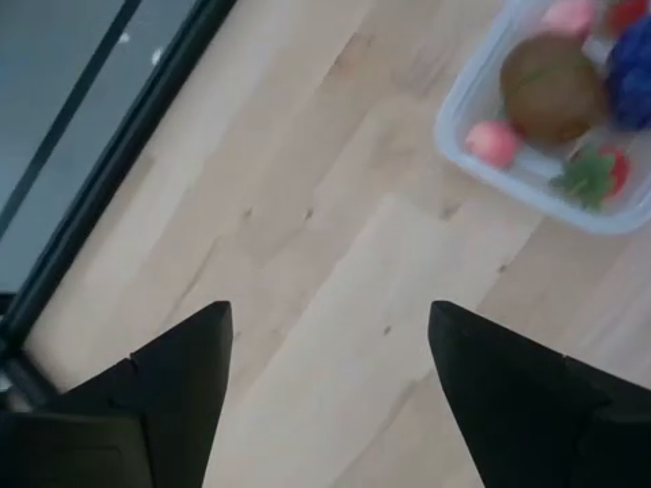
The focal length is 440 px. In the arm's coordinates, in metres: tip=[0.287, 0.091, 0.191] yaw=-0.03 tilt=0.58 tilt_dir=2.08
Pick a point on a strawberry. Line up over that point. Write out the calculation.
Strawberry: at (593, 180)
Spot straight below the gripper: (404, 314)
Error right in the image ≈ 0.110 m
Error up in the image ≈ 0.075 m
Image right, in the arm's axes = (cos(yaw), sin(yaw)) = (cos(-0.03), sin(-0.03)) = (1.000, -0.030)
Image up, in the arm's axes = (-sin(yaw), cos(yaw)) = (0.030, 1.000)
Move = error right × image right + error up × image up = 0.110 × (1.000, -0.030) + 0.075 × (0.030, 1.000) = (0.112, 0.072) m
Goal = tip + move = (0.287, 0.091) + (0.112, 0.072) = (0.399, 0.163) m
Distance to move = √(0.112² + 0.072²) = 0.133 m
Lined up already (within 0.02 m)? 0.133 ≥ 0.02, so no
